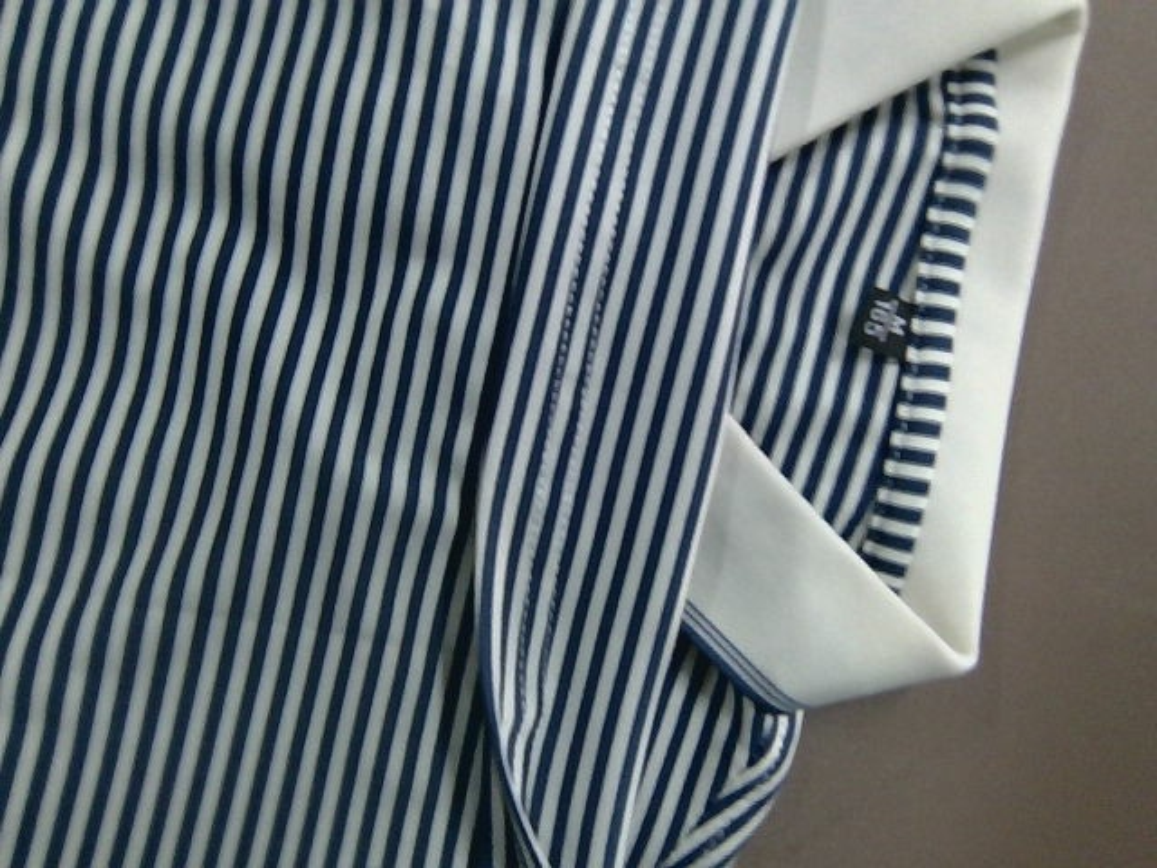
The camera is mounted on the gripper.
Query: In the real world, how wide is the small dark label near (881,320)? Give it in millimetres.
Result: roughly 13 millimetres
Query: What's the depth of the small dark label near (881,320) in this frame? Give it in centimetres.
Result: roughly 19.3 centimetres
